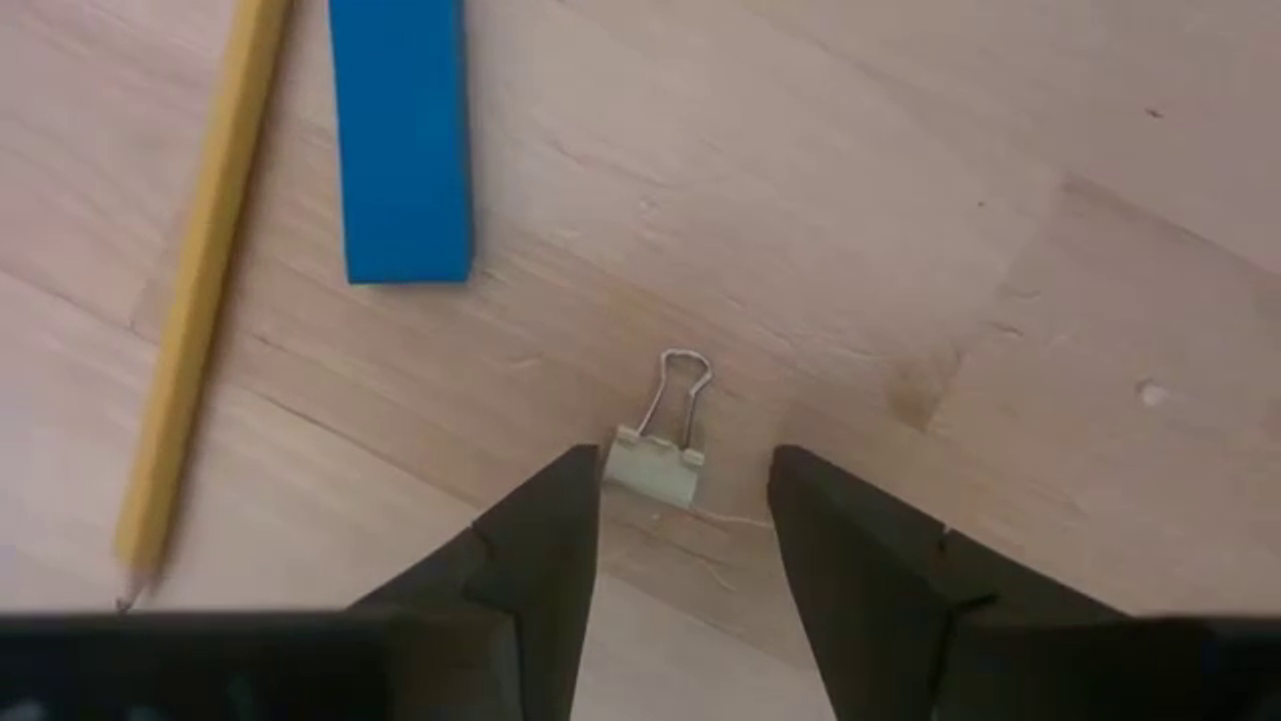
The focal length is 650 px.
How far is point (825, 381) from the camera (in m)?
0.108
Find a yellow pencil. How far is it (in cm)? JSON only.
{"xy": [195, 301], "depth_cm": 10.8}
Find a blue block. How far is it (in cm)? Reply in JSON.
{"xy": [399, 129], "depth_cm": 10.2}
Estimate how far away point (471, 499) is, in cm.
11.3
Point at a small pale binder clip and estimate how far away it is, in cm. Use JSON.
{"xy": [657, 463], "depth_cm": 10.9}
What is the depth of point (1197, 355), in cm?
10.5
